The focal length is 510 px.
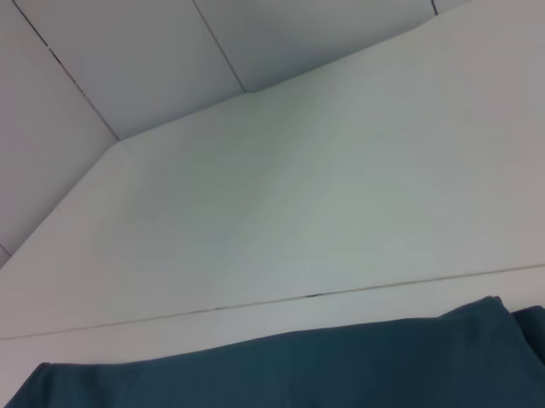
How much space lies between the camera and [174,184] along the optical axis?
33.69 inches

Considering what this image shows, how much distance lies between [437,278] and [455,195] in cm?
10.2

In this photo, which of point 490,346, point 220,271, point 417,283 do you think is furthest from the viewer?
point 220,271

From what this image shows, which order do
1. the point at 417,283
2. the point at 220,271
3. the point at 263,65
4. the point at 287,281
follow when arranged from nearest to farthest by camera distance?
the point at 417,283 → the point at 287,281 → the point at 220,271 → the point at 263,65

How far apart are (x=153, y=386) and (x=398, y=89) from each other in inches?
19.36

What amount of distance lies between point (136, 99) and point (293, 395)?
899 millimetres

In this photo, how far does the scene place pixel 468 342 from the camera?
316 millimetres

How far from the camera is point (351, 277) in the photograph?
46.4 cm

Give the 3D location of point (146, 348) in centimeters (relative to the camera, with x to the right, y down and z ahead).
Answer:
(-13.3, 14.6, 53.2)

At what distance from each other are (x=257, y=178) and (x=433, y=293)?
363 mm

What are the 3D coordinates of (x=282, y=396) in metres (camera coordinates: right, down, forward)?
(0.004, 0.140, 0.381)

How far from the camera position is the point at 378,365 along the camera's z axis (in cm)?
33.6

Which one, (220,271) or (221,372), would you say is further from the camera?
(220,271)

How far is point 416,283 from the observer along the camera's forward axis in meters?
0.420

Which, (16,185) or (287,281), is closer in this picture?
(287,281)

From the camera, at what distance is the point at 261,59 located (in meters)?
0.967

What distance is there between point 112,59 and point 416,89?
667 mm

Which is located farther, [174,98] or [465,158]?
[174,98]

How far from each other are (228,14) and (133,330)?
23.64 inches

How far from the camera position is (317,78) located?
905 millimetres

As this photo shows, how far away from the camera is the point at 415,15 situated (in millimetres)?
839

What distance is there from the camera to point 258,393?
401 millimetres

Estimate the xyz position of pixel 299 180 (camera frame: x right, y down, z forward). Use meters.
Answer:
(0.028, -0.033, 0.653)
